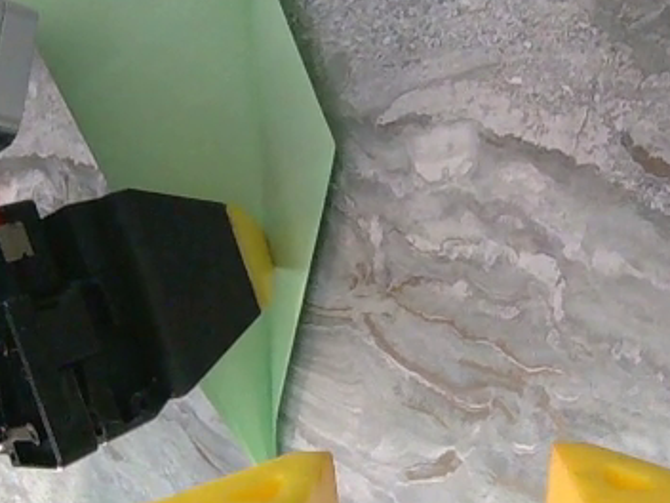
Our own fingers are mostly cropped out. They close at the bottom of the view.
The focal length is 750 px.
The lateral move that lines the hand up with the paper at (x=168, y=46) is 10.0 centimetres to the left.
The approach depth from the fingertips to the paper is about 20.6 centimetres.
